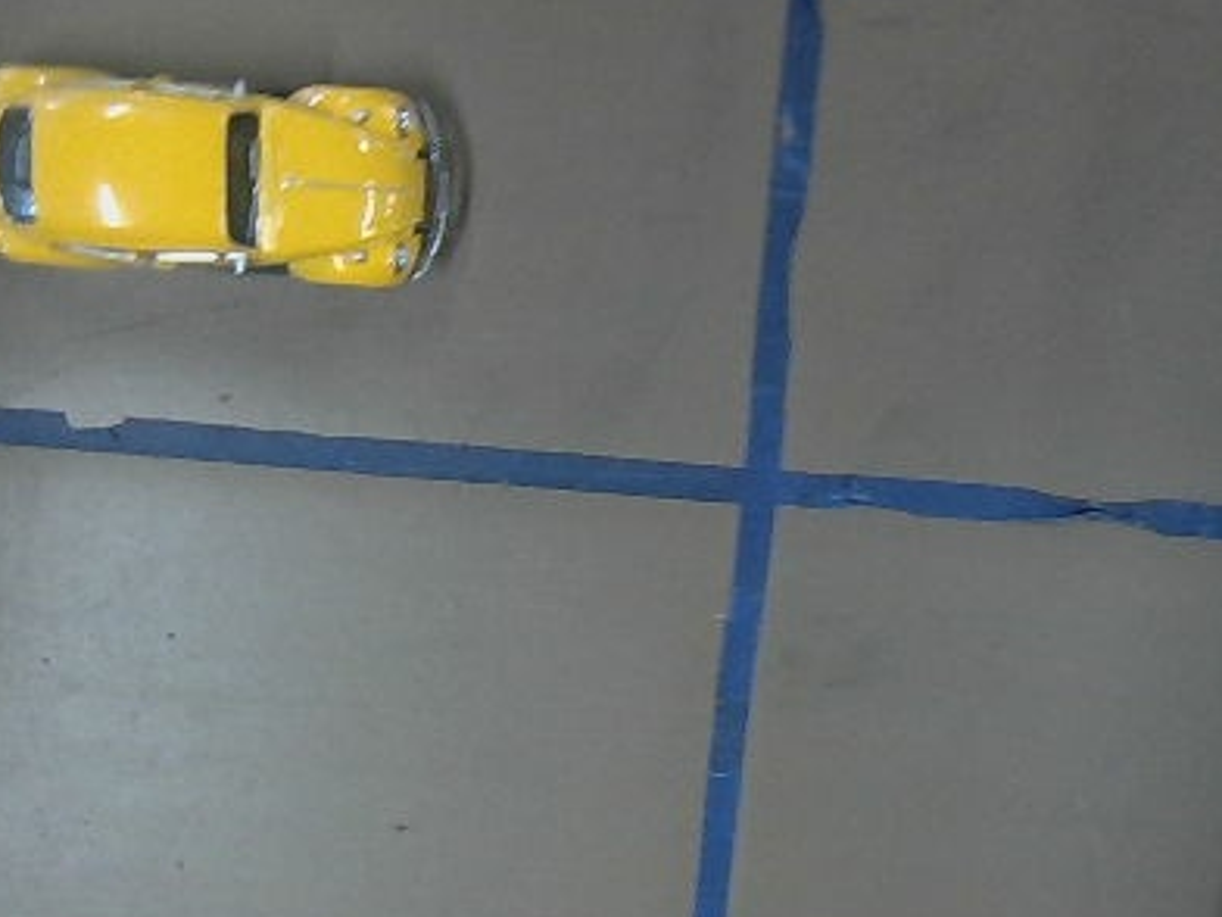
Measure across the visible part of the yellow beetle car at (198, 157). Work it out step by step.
Physical size ≈ 4.2 cm
Opposite edges: (191, 265), (203, 85)
Apparent size = √((203 − 191)² + (265 − 85)²) = 180 px
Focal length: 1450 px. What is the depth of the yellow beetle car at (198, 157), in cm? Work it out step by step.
Depth = focal length × physical size ÷ apparent size = 1450 × 4.2 ÷ 180 = 33.8 cm
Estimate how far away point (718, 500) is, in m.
0.40
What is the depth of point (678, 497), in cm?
40.0
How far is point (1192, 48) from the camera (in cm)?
36.6
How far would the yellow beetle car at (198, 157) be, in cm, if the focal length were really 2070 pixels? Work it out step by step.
Depth = focal length × physical size ÷ apparent size = 2070 × 4.2 ÷ 180 = 48.3 cm
